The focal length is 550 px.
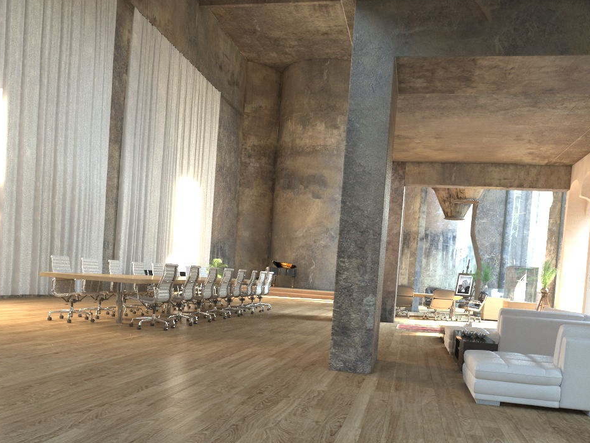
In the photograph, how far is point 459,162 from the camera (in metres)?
13.1

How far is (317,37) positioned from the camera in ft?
85.2

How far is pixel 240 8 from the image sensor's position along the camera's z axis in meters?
23.8

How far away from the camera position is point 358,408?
405cm

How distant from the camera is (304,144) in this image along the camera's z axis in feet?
92.1

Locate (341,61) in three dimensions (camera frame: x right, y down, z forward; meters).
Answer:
(2.24, -7.62, 28.20)

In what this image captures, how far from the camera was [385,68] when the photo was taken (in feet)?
19.5

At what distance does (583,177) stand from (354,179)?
7.93 meters

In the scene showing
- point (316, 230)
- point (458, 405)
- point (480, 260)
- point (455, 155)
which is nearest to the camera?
point (458, 405)

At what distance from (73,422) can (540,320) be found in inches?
251

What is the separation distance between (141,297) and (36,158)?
660 cm

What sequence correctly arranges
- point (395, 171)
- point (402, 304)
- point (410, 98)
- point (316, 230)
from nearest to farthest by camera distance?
point (410, 98) < point (395, 171) < point (402, 304) < point (316, 230)

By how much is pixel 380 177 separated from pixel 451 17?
1692 mm

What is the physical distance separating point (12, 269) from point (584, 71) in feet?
38.3

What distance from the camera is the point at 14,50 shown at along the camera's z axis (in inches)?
497

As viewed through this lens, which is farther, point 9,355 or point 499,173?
point 499,173

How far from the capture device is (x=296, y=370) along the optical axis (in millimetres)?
5536

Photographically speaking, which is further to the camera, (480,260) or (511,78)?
(480,260)

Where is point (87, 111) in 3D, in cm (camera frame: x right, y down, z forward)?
(-552, -290, 1531)

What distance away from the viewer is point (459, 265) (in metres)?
26.3

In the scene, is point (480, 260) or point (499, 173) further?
point (480, 260)

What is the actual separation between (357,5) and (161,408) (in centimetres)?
451

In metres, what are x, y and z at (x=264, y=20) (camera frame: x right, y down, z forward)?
(-1.28, -8.34, 24.71)
